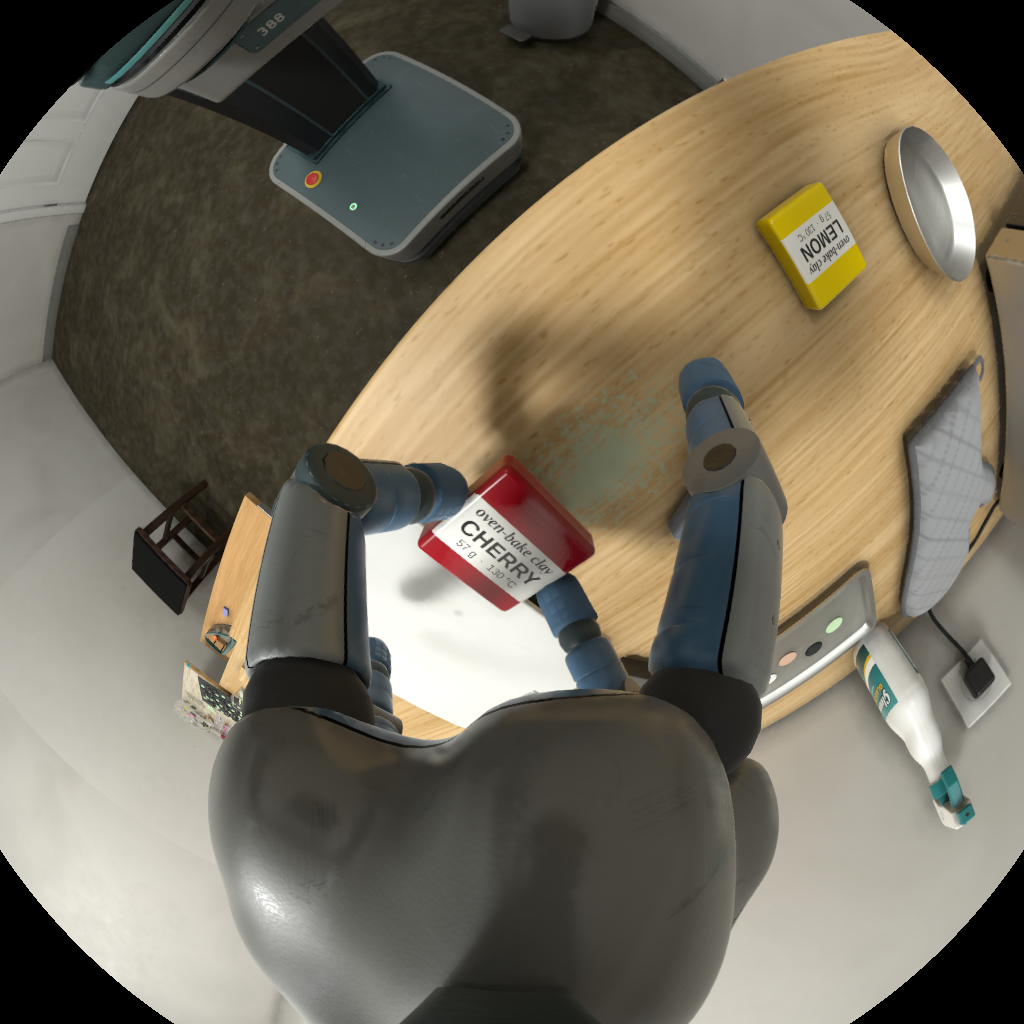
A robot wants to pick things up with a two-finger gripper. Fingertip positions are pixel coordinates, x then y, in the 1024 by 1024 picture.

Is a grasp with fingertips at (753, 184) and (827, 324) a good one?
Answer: Yes

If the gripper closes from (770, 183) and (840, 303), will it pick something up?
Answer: Yes

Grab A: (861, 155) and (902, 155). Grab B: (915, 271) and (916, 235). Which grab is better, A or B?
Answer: B

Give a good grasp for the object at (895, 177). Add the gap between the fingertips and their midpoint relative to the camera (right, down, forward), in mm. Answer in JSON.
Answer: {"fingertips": [[866, 188], [908, 186]], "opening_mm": 59, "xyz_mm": [233, -201, 70]}

